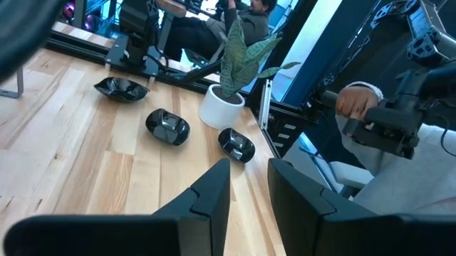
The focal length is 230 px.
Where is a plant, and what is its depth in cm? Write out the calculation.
Position in the image: (243, 59)
Opposite edges: (232, 24), (259, 77)
Span in pixels = sqrt((259 - 232)**2 + (77 - 24)**2) = 59 px
Physical span ~ 12.4 cm
Distance from the camera = focal length * physical span / span in pixels = 230 * 12.4 / 59 = 48.3 cm
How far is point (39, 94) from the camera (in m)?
0.40
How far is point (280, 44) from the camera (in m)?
0.60
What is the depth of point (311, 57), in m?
3.13
